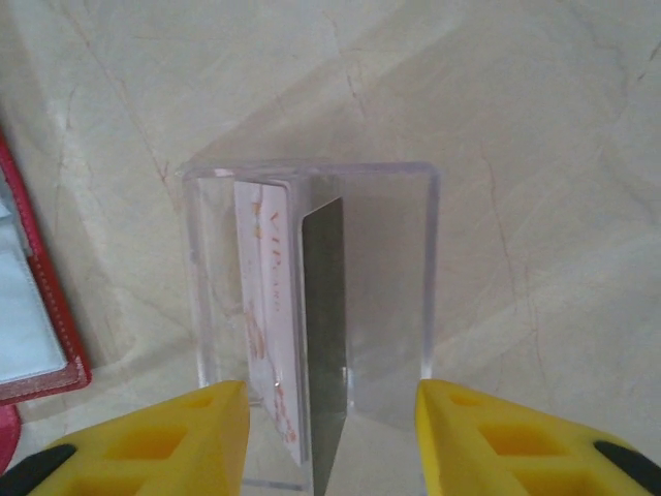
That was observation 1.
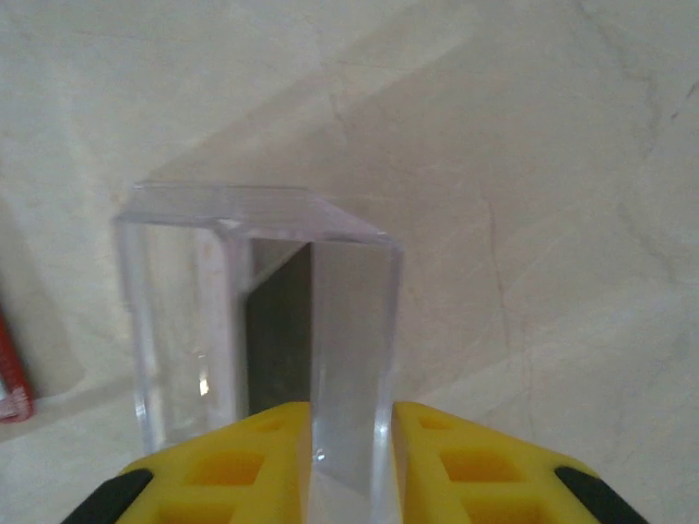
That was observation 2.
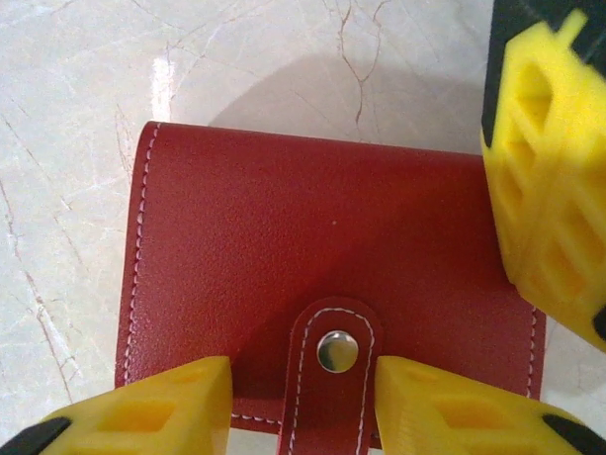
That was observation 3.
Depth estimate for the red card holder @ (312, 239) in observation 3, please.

3.6 inches.

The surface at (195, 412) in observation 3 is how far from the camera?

2.6 inches.

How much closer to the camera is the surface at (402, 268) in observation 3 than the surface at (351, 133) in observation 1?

2.5 inches.

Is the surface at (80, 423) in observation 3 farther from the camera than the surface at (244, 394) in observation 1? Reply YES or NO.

NO.

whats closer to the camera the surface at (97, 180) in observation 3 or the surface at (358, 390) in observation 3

The surface at (358, 390) in observation 3.

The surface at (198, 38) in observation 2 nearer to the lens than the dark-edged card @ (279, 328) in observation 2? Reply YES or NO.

YES.

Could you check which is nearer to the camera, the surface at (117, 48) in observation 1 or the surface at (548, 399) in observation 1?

The surface at (117, 48) in observation 1.

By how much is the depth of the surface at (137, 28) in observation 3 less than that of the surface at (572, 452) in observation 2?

2.4 inches.

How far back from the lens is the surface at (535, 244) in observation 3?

2.8 inches.

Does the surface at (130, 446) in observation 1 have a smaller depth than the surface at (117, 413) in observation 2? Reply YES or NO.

YES.

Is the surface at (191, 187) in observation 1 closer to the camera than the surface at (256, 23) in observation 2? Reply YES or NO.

NO.

